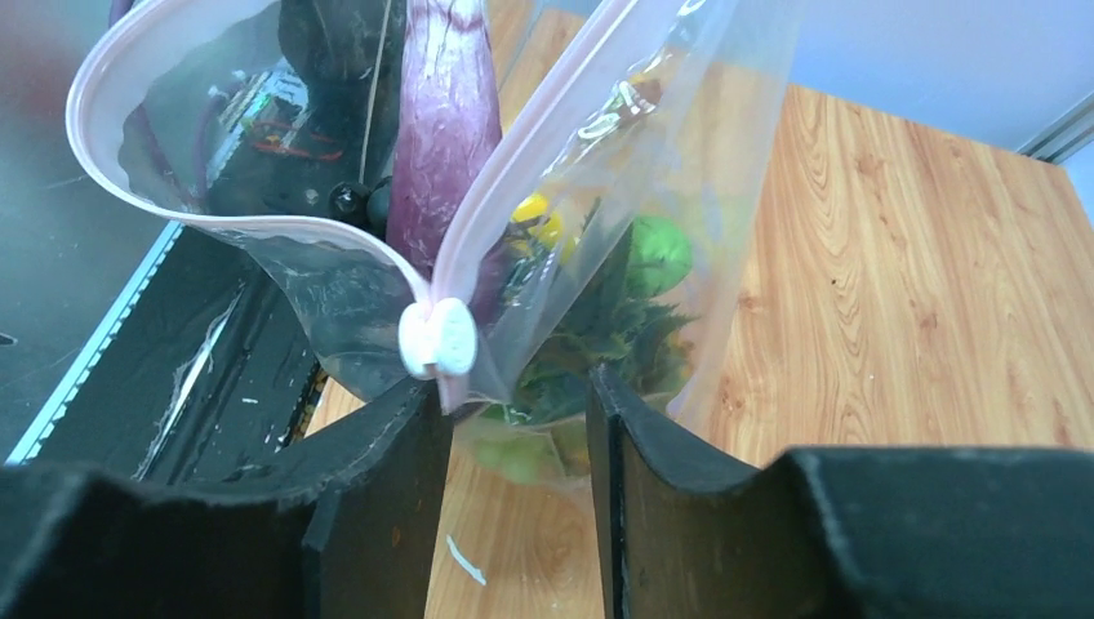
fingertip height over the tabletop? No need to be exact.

21 cm

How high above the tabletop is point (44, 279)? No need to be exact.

0 cm

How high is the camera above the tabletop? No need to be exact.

34 cm

